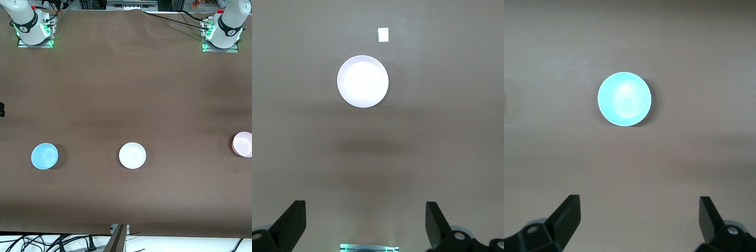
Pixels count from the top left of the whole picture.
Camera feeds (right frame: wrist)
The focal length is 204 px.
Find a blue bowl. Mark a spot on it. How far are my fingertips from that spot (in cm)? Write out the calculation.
Where the fingertips would meet: at (641, 200), depth ≈ 16.4 cm
Blue bowl: at (624, 99), depth ≈ 48.8 cm
Forward = object depth − fingertip depth = 48.8 − 16.4 = 32.4 cm
Right of the fingertips ≈ -6.1 cm
Down from the fingertips ≈ -12.5 cm
Distance = √(forward² + right² + down²) = √(32.4² + (-6.1)² + (-12.5)²) = 35.3 cm
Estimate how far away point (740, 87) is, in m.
0.48
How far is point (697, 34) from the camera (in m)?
0.47
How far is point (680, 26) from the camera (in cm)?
46.6
